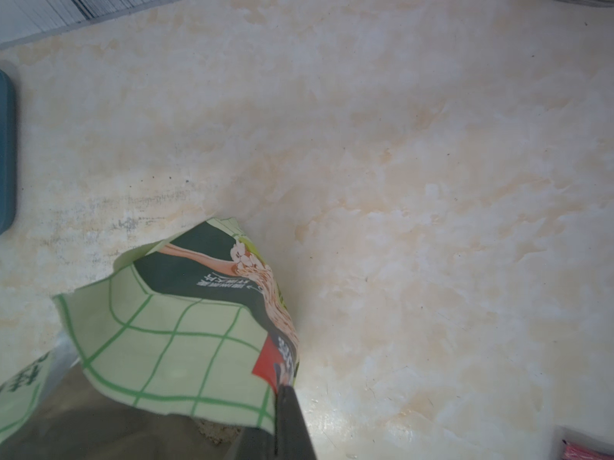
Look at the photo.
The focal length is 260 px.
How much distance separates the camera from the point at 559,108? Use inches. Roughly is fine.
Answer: 10 in or so.
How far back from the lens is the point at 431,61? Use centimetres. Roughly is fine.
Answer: Approximately 28 cm.
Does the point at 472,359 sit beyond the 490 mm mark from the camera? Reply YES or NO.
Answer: NO.
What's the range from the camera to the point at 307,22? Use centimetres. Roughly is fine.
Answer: That's 29 cm.
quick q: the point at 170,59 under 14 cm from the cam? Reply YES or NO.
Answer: NO.
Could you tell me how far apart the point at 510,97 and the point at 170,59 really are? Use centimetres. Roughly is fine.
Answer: Estimated: 37 cm.
